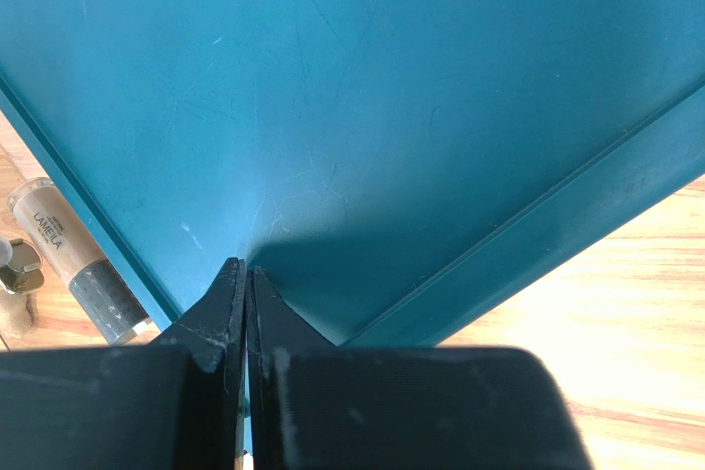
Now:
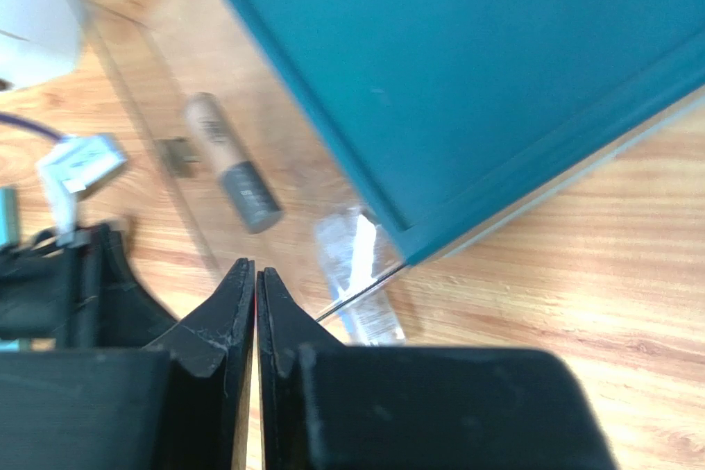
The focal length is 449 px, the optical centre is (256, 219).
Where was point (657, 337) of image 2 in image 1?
[584, 395]
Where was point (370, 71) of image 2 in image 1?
[173, 202]
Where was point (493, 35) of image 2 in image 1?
[310, 162]
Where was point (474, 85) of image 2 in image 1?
[298, 230]
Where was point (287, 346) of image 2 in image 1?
on the gripper
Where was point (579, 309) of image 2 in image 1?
hidden
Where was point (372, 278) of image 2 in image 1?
hidden
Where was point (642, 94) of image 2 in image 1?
[505, 264]
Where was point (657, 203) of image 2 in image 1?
hidden
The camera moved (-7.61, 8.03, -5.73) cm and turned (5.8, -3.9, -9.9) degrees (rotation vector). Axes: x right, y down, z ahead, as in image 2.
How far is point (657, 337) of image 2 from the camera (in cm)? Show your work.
Same point in image 1: (584, 395)
Lens distortion: small
With the camera's turn undone = (584, 395) rotated by (-5.8, 3.9, 9.9) degrees = (609, 525)
Disparity in y = 525 - 337 = 188 px
Pixels from centre = 525 - 219 = 306 px
Depth = (focal length * move down - pixels from centre * move ahead) / disparity = (449 * 8.03 - 306 * (-5.73)) / 188 = (3605.47 - (-1753.38)) / 188 = 5358.85 / 188 = 28.5 cm
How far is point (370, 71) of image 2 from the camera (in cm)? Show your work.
Same point in image 1: (173, 202)
Lens distortion: small
With the camera's turn undone = (173, 202) rotated by (-5.8, 3.9, 9.9) degrees = (204, 236)
Disparity in x = 204 - 370 = -166 px
Pixels from centre = 204 - 256 = -52 px
Depth = (focal length * move right - pixels from centre * move ahead) / disparity = (449 * (-7.61) - (-52) * (-5.73)) / (-166) = (-3416.89 - 297.96) / (-166) = -3714.85 / (-166) = 22.4 cm
